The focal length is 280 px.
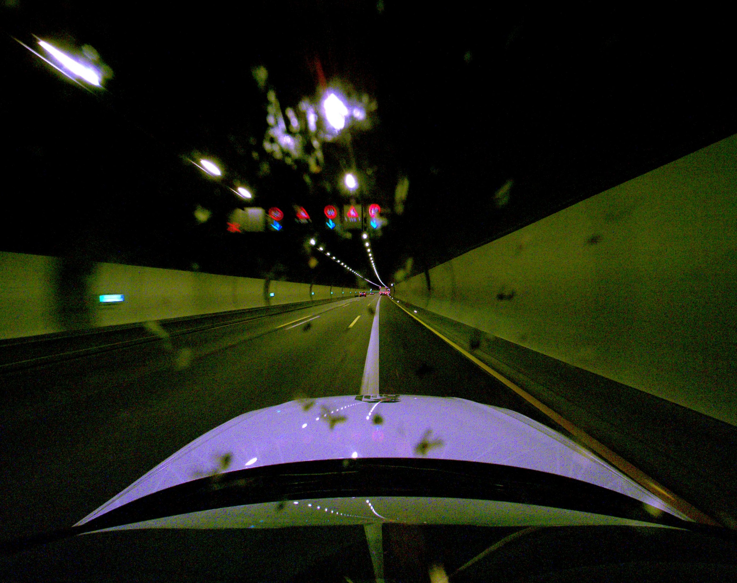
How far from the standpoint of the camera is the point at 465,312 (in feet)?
38.6

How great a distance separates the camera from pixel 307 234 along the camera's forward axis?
1755cm

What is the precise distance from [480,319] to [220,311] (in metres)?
20.2

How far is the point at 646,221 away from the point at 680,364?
1.93 metres

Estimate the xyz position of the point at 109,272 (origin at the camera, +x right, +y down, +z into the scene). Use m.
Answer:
(-12.57, -0.80, 13.14)

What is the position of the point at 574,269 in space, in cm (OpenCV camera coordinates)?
(396, -40, 543)

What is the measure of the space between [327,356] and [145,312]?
46.8 feet

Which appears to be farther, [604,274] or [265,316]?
[265,316]

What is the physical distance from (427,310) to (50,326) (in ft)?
61.7

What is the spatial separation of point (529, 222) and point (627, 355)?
3.64m

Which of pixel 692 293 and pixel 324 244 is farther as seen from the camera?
pixel 324 244

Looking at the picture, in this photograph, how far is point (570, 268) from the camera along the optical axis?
5.55m

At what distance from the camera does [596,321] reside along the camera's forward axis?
15.7 feet

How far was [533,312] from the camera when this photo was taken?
22.2 feet

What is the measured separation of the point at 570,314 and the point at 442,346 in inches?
123

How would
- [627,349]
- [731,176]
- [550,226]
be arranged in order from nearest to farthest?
1. [731,176]
2. [627,349]
3. [550,226]

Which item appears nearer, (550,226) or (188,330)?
(550,226)

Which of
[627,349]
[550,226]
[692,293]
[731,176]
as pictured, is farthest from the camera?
[550,226]

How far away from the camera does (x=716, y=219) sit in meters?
3.11

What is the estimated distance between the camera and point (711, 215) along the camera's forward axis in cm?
316

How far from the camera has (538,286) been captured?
6.70 meters

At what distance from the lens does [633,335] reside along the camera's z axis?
4060 mm

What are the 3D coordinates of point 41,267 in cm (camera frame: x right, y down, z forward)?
(-1263, -85, 1047)
